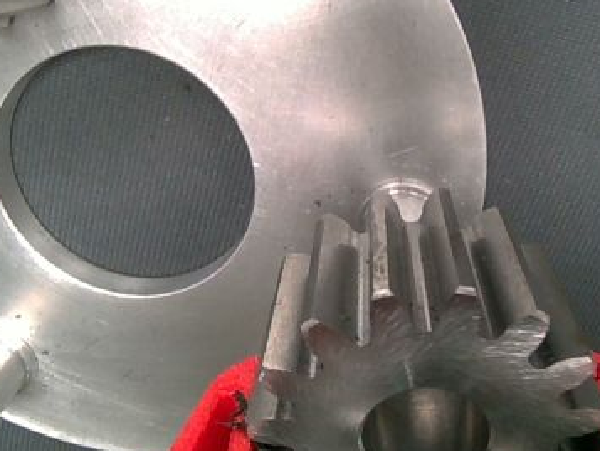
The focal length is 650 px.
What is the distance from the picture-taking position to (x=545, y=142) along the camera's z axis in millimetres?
120

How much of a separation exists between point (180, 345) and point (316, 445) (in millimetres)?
67

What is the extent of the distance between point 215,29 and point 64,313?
0.067m

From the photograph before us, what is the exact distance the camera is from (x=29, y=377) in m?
0.144

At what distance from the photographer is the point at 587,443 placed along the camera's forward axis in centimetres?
7.5

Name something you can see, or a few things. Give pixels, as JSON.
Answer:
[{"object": "small glint", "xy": [405, 199]}]

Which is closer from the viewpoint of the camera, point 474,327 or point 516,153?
point 474,327

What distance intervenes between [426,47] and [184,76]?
0.045 metres

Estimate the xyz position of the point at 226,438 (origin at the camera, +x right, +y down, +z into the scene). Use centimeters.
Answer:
(-0.9, 2.5, 7.8)

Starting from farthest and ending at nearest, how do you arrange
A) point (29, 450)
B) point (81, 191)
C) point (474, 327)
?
point (29, 450) > point (81, 191) > point (474, 327)

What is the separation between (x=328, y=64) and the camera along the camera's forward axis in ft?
0.364

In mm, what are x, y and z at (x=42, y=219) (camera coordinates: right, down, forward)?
(-52, -1, 136)

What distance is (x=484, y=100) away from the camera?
0.386 feet

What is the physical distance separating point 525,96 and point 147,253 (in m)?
0.081

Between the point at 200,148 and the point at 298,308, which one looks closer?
the point at 298,308

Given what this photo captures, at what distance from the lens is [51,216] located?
13.6 cm

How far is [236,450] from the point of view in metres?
0.075

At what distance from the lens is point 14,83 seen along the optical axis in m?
0.118
